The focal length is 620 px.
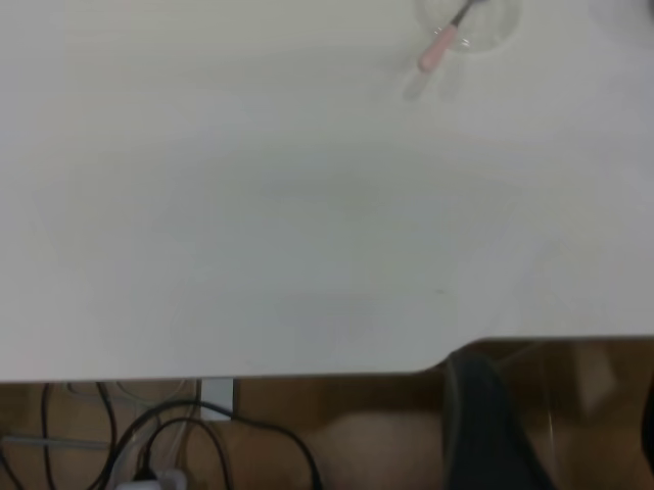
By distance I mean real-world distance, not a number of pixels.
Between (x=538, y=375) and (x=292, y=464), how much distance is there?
47.0 cm

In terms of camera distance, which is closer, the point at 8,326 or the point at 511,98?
the point at 8,326

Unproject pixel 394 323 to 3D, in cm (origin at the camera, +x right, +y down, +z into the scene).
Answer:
(4.6, 5.3, 47.0)

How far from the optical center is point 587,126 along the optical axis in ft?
1.70

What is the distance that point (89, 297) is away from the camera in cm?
47.3

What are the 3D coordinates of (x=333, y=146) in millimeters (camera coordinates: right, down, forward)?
(0, -87, 509)

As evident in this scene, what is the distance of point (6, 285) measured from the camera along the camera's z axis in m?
0.47

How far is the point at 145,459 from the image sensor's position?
111.9cm

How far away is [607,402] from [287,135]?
2.935 feet

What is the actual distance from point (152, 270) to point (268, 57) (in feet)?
0.67

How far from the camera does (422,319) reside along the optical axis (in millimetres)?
472

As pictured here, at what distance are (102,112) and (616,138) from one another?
41.9 cm

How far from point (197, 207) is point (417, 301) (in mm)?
186

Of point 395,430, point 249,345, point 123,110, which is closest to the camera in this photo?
point 249,345

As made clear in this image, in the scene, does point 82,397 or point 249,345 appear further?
point 82,397

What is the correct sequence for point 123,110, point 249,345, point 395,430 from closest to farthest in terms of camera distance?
point 249,345
point 123,110
point 395,430

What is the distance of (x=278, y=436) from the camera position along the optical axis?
1116 mm

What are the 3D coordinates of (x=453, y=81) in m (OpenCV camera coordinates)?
(0.100, -0.144, 0.528)

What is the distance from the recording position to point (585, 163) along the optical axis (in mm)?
508

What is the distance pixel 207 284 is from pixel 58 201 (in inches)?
5.35

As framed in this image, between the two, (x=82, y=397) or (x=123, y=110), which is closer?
(x=123, y=110)

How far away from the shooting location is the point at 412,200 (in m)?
0.50

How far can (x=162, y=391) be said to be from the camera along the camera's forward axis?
1147 mm
